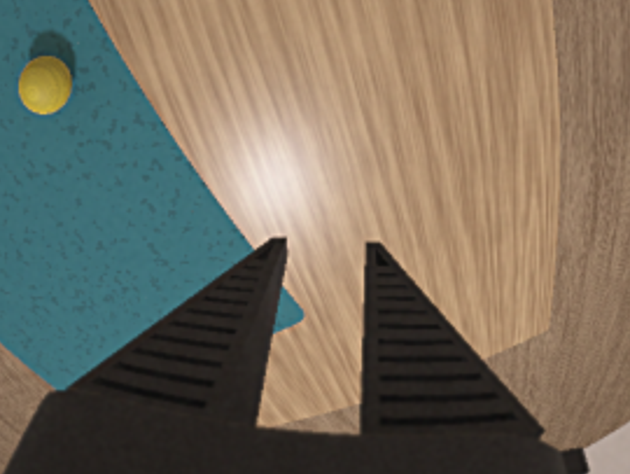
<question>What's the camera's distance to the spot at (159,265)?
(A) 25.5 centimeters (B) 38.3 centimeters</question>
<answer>(B)</answer>
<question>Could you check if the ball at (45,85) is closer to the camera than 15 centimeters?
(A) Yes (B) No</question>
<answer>(B)</answer>
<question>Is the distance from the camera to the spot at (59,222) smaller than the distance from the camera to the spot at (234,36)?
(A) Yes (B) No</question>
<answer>(B)</answer>
